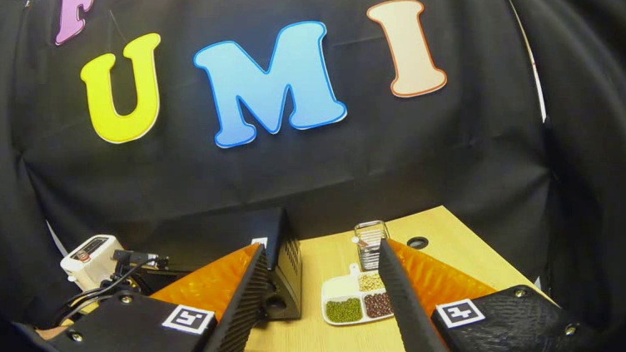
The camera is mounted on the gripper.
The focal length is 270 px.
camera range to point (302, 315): 17.5 inches
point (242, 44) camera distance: 22.3 inches
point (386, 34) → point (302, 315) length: 29.3 inches
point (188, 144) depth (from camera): 25.1 inches
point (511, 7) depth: 19.3 inches
